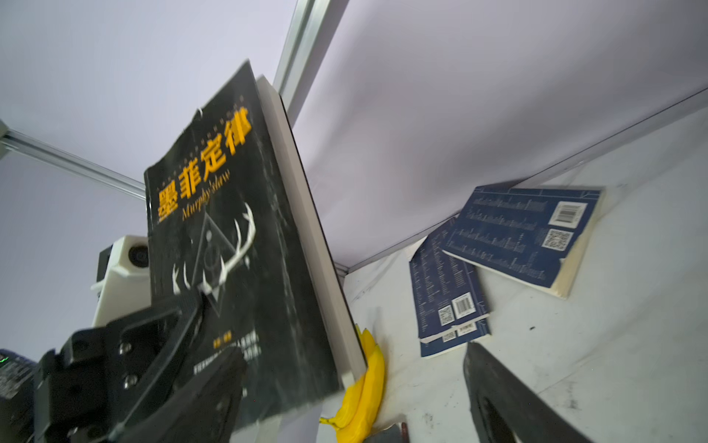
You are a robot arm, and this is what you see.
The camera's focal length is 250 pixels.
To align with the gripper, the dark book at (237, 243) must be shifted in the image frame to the right.
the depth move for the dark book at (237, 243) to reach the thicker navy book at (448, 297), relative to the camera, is farther
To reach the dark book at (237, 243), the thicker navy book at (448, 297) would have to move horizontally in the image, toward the left.
